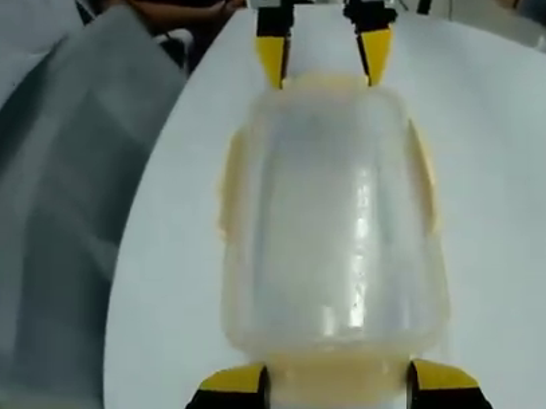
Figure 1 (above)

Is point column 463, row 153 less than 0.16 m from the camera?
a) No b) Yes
a)
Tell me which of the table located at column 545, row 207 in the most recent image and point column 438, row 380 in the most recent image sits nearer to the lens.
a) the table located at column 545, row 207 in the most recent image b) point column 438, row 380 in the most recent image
b)
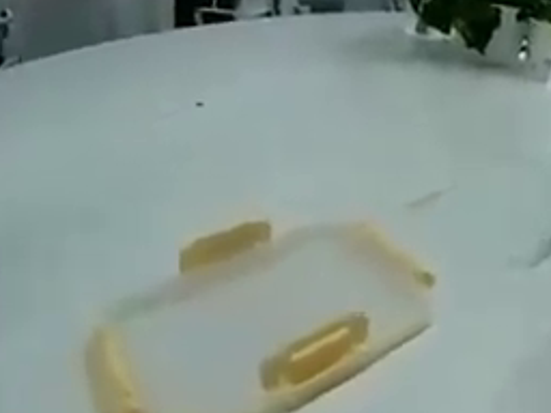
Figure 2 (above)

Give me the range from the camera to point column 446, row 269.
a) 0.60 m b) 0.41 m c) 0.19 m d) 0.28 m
d)
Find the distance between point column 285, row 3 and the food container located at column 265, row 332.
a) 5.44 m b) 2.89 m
b)
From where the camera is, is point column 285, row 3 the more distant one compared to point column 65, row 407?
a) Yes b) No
a)
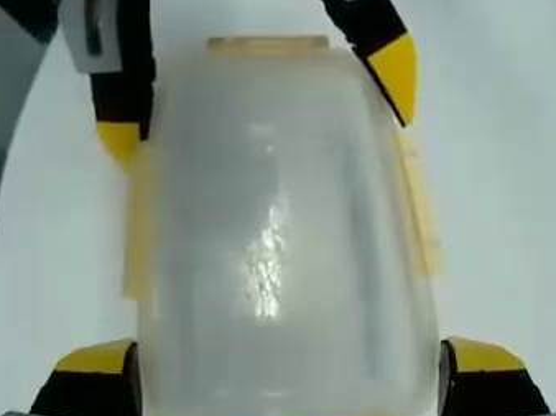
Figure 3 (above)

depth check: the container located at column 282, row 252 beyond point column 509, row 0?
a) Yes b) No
b)
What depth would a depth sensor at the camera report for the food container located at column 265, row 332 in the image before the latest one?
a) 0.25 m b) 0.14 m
a)
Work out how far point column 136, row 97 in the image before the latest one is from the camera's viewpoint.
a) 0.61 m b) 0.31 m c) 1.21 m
a)
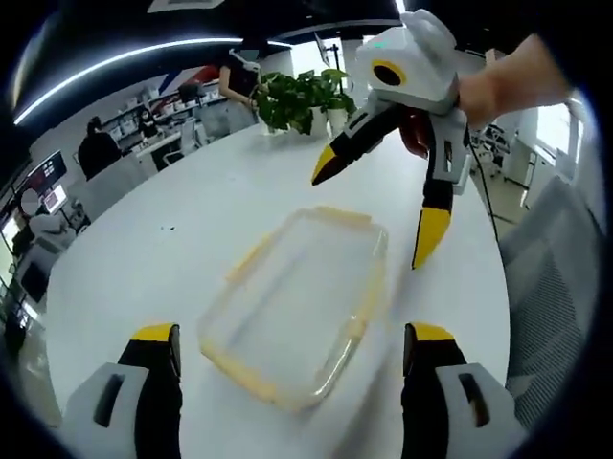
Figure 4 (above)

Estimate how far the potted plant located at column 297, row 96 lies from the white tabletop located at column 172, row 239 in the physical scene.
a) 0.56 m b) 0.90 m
a)
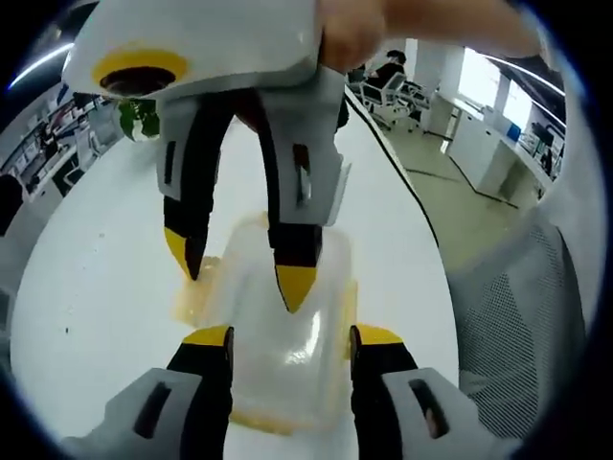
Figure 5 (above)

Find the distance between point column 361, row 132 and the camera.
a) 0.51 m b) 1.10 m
a)
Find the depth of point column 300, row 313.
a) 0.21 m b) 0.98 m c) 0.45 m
a)
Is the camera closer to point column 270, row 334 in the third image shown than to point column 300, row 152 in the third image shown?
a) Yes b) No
a)
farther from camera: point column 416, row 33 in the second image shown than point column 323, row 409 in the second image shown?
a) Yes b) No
a)
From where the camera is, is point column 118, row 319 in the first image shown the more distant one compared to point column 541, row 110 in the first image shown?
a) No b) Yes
a)
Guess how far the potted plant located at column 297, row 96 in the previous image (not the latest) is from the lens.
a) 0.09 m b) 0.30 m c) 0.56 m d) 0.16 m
c)
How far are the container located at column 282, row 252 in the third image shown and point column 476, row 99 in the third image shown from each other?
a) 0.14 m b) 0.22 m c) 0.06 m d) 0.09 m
b)
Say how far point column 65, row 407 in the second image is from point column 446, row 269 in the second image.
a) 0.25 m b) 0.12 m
a)
